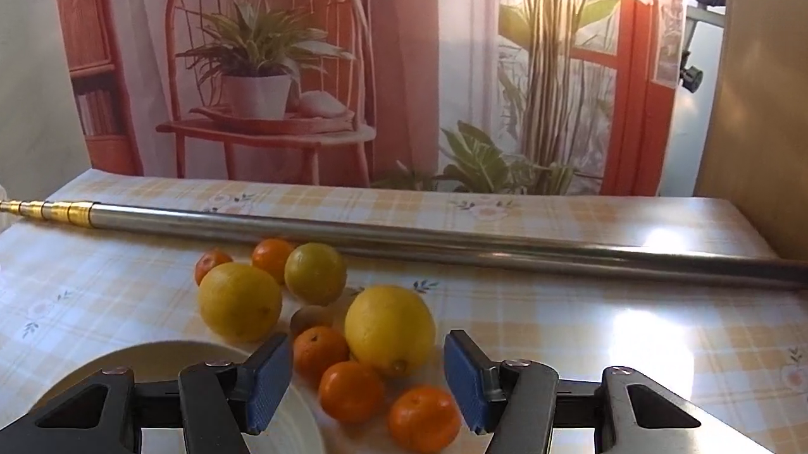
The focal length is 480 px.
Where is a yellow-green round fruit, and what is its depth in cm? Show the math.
Pixel: (314, 269)
Edge pixels: (287, 259), (343, 287)
Span in the image = sqrt((343 - 287)**2 + (287 - 259)**2) = 63 px
Physical span ~ 4.6 cm
Distance from the camera = focal length * physical span / span in the image = 480 * 4.6 / 63 = 35.0 cm
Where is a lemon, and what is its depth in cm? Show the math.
Pixel: (388, 323)
Edge pixels: (344, 321), (434, 339)
Span in the image = sqrt((434 - 344)**2 + (339 - 321)**2) = 92 px
Physical span ~ 5.6 cm
Distance from the camera = focal length * physical span / span in the image = 480 * 5.6 / 92 = 29.2 cm
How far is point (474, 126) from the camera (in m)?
0.749
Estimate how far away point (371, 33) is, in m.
0.715
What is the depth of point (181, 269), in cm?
40.7
